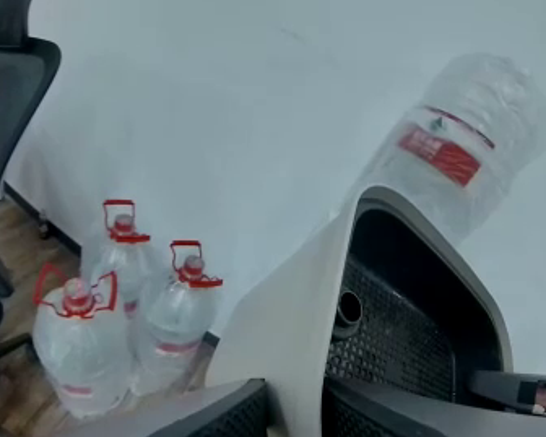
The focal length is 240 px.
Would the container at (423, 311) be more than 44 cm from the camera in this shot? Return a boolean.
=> False
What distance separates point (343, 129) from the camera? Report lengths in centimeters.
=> Roughly 61.2 cm.
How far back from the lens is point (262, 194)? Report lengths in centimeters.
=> 70.9 cm from the camera.
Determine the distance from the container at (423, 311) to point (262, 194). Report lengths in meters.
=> roughly 0.550 m
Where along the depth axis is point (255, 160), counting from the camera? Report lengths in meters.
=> It's roughly 0.684 m from the lens.
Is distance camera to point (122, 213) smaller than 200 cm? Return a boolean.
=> True
